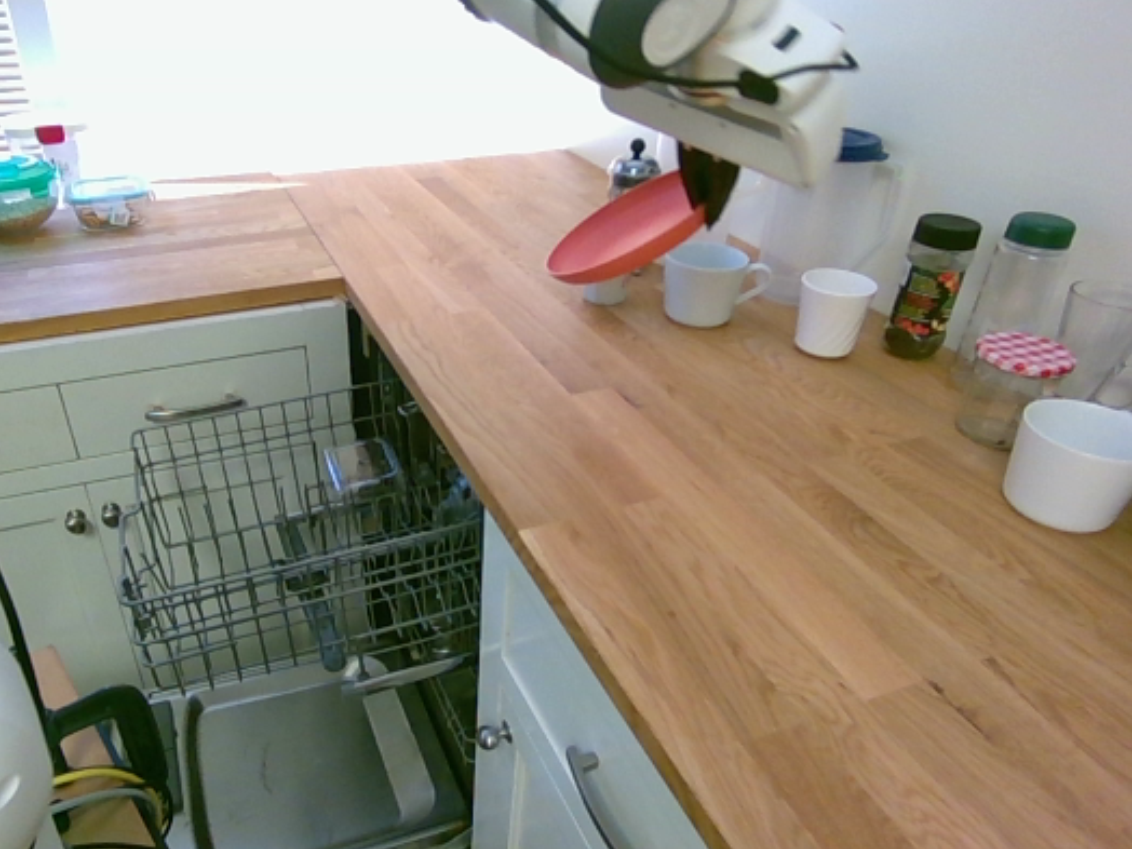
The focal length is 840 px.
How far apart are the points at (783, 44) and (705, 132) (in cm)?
9.9
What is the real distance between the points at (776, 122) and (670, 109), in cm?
9.3
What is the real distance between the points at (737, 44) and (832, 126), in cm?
9.3
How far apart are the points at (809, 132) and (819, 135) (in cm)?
1.4
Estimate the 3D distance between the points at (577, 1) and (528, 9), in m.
0.046
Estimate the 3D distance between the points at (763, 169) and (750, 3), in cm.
12.8
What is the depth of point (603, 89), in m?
0.695
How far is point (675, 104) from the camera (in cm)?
64.8
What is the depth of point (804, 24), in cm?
55.9
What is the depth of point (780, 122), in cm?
58.4
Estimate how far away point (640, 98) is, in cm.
67.1
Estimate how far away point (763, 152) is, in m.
0.618
